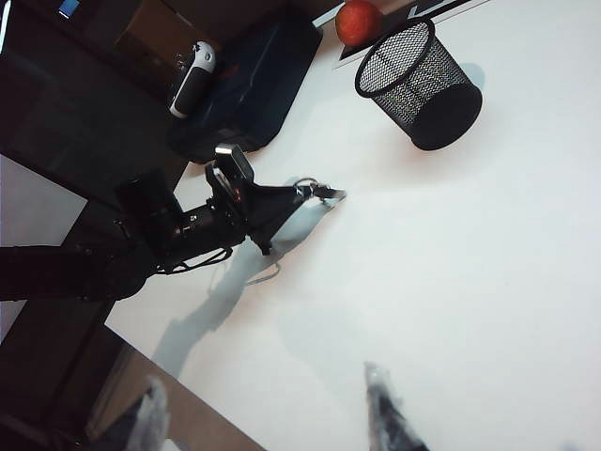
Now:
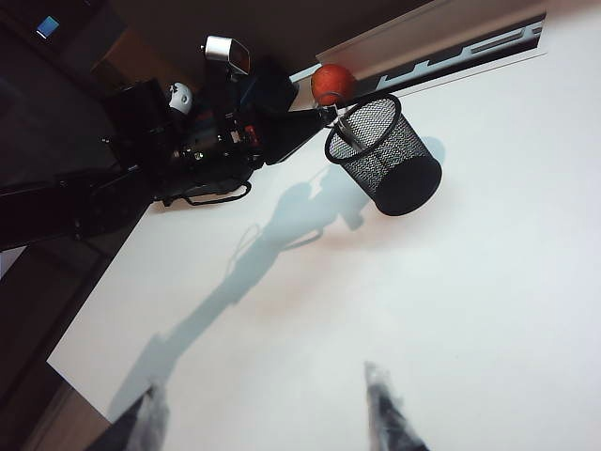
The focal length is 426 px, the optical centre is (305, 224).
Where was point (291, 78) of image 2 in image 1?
[314, 23]
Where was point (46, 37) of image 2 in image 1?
[68, 16]
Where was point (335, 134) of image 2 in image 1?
[365, 68]
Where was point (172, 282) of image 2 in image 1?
hidden
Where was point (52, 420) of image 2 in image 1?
[116, 382]
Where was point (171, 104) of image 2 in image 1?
[195, 64]
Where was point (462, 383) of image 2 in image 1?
[512, 310]
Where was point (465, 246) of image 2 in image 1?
[510, 173]
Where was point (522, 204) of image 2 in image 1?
[572, 121]
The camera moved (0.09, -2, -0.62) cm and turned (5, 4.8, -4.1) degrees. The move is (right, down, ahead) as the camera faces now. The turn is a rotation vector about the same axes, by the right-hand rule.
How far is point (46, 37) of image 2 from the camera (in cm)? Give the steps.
Match in image 1: (68, 16)
Lens distortion: small
Without the rotation = (68, 16) rotated by (-5, -4.8, 4.1) degrees = (45, 34)
Disparity in y = 34 - 37 = -3 px, too small to triangulate
Depth ≈ 277.1 cm
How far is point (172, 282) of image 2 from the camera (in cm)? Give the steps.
Match in image 1: hidden, so can't triangulate
Depth ≈ 74.2 cm
